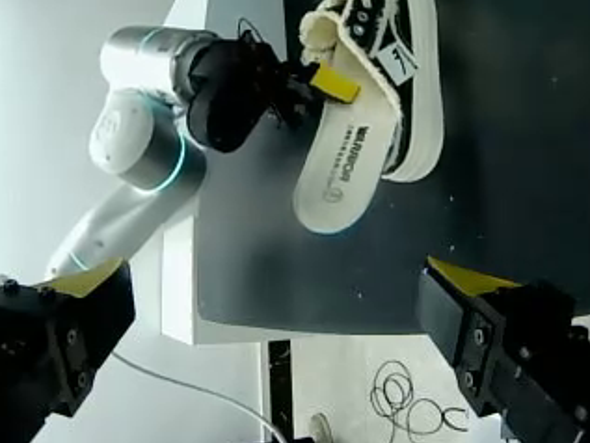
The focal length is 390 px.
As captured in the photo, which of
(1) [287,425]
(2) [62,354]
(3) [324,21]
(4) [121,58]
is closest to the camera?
(2) [62,354]

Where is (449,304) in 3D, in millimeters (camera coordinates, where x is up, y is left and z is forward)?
(-23, -39, 94)

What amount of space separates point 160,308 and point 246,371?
52.7 cm

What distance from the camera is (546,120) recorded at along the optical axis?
23.7cm

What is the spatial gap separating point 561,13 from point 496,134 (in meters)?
0.111

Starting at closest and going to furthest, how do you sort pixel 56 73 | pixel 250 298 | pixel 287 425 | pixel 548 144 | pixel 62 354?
pixel 62 354 < pixel 548 144 < pixel 250 298 < pixel 56 73 < pixel 287 425

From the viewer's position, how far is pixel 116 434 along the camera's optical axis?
4.751 feet

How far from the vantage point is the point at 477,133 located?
292 mm

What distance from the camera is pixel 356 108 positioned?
318mm

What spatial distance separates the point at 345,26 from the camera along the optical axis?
0.287 metres

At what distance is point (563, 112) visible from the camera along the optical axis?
225mm

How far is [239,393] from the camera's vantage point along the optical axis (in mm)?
1778

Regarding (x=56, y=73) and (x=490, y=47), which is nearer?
(x=490, y=47)

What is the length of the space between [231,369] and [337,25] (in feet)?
5.720

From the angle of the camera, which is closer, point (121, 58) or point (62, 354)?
point (62, 354)

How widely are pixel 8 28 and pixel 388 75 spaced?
1.829 metres

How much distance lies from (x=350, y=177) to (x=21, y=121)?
161.8 centimetres

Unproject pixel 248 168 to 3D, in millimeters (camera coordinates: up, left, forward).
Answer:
(89, 78, 652)

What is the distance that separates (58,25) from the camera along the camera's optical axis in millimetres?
1400

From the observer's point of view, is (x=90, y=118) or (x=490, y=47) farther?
(x=90, y=118)

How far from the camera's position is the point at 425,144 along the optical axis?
12.34 inches

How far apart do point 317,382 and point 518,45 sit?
1.679m

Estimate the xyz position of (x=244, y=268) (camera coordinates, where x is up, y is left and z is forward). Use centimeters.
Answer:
(-7.9, 8.1, 63.7)
